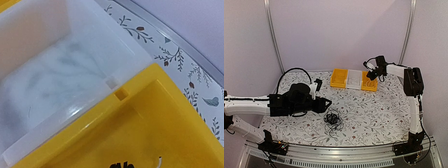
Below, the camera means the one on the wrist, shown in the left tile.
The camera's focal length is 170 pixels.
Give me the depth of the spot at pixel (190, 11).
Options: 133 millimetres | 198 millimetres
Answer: 198 millimetres
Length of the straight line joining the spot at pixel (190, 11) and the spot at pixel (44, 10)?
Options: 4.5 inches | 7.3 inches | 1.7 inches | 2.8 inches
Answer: 7.3 inches
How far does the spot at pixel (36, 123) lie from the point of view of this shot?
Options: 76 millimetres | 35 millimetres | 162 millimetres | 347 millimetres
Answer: 162 millimetres
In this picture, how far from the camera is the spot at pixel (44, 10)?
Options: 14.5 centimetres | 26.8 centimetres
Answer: 14.5 centimetres
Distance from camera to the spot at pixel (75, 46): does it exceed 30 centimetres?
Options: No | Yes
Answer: No
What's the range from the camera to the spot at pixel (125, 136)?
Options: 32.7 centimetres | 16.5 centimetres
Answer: 16.5 centimetres
